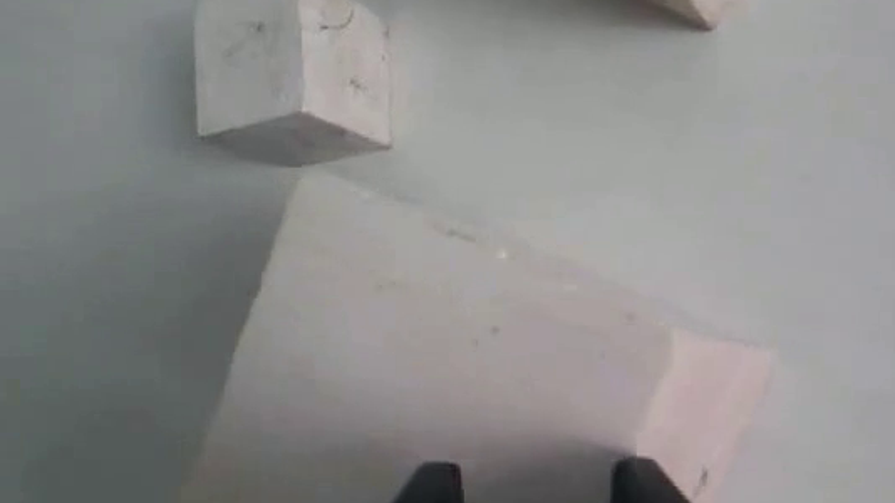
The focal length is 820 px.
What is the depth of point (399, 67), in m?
0.254
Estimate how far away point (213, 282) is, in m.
0.285
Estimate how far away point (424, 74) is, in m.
0.250
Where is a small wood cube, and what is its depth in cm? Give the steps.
Pixel: (292, 72)
Edges: (197, 71), (388, 65)
Size in pixels = √((388 - 197)² + (71 - 65)²) = 191 px
Real size ≈ 5.4 cm
Depth = focal length × real size / size in pixels = 820 × 5.4 / 191 = 23.2 cm
